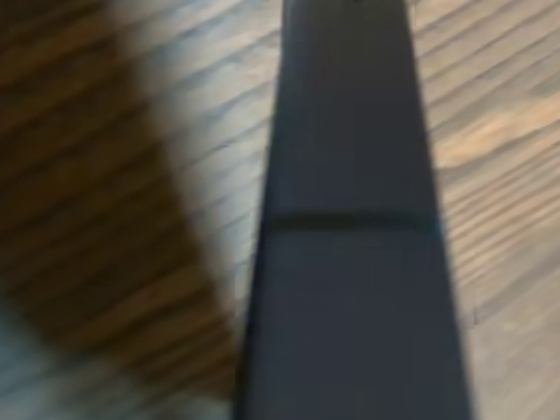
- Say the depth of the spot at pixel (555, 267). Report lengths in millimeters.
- 218 millimeters
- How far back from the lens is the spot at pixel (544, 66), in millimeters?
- 162 millimeters
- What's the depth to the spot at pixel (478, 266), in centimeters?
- 19 centimeters
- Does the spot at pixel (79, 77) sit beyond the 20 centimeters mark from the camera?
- no
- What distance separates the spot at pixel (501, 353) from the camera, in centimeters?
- 22 centimeters
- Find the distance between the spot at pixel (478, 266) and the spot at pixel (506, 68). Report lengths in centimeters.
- 6 centimeters
